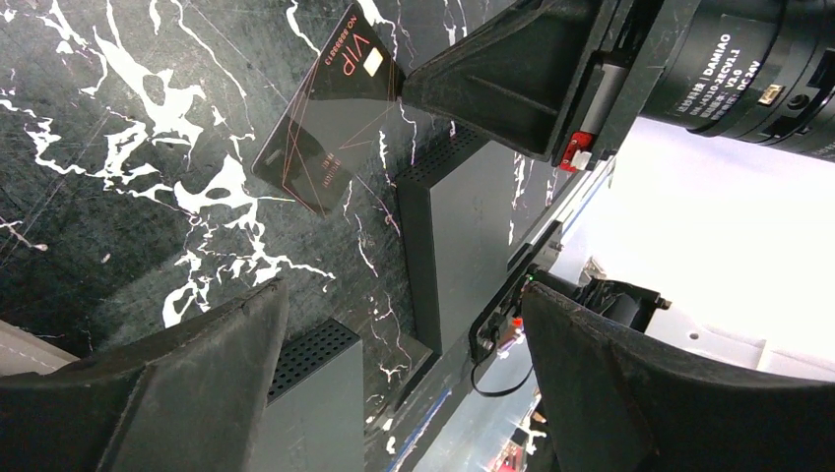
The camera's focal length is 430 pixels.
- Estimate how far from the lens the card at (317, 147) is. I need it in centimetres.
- 19.3 cm
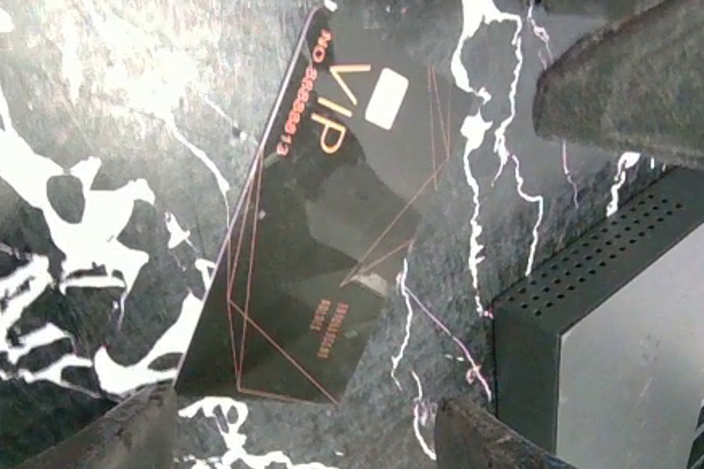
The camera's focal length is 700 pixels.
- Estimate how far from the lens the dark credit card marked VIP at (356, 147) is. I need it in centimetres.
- 15.3 cm
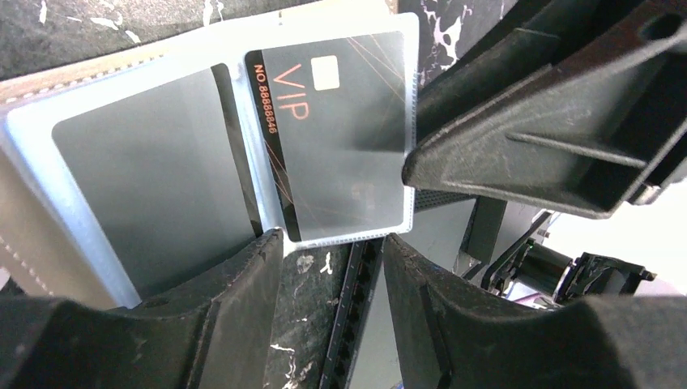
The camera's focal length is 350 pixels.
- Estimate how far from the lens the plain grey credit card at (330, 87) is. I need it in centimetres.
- 11.7 cm
